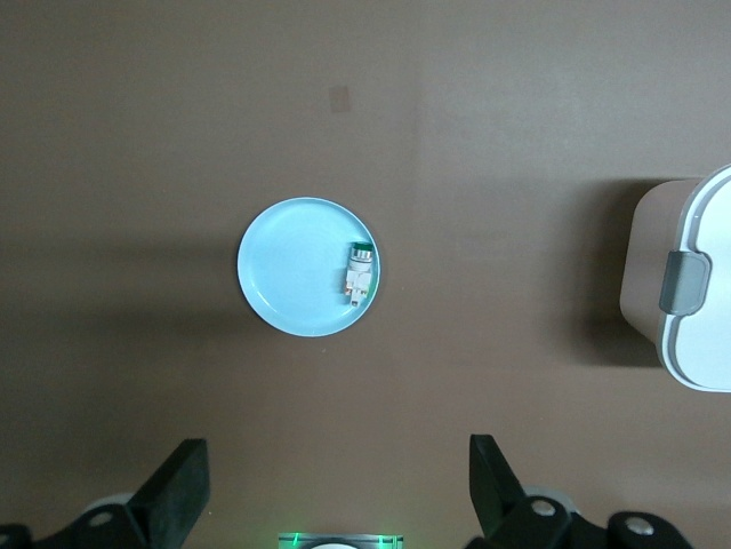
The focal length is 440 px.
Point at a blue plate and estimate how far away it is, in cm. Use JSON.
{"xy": [295, 246], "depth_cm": 58.3}
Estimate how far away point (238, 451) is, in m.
0.660
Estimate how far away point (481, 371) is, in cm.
62.5
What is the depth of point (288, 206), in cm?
56.7
